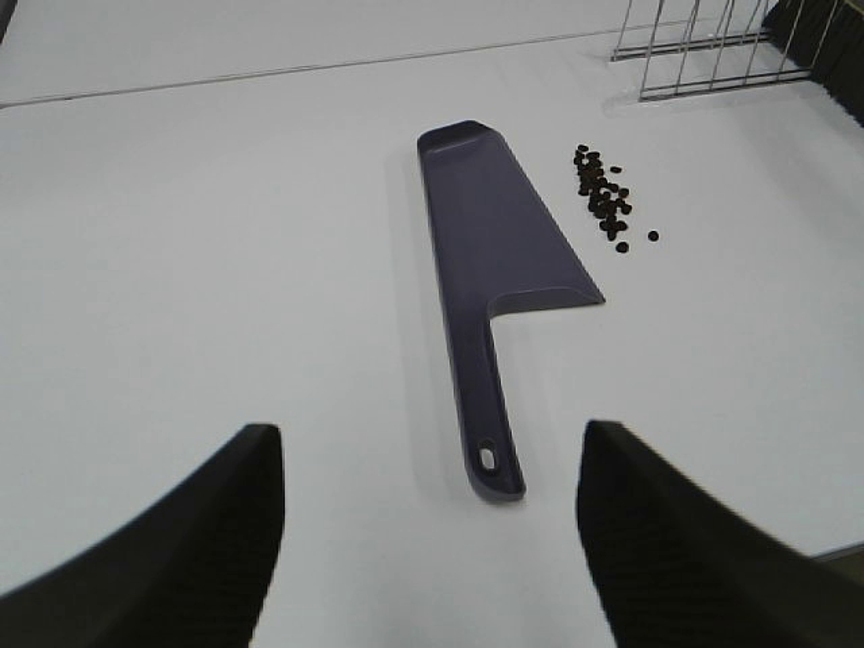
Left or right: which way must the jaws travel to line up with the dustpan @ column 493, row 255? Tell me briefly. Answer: Horizontally, the dustpan @ column 493, row 255 is offset from the gripper to the right.
